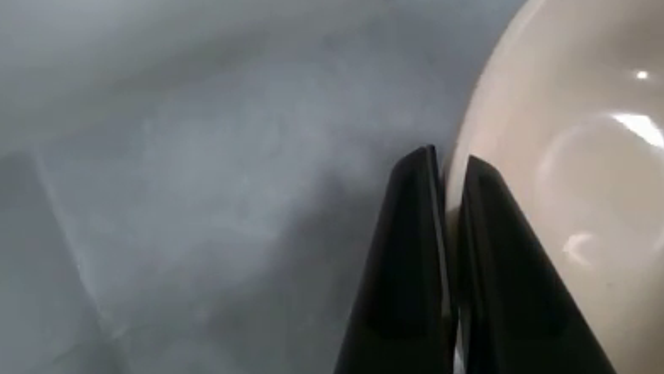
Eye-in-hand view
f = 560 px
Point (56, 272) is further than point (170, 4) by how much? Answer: 10.7 inches
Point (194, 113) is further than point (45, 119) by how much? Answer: 5.4 inches
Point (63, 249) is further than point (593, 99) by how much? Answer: 20.0 inches
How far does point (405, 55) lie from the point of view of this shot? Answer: 26.1 inches
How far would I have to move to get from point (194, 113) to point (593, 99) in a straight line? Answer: 22.2 inches
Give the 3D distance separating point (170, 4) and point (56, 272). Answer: 15.4 inches
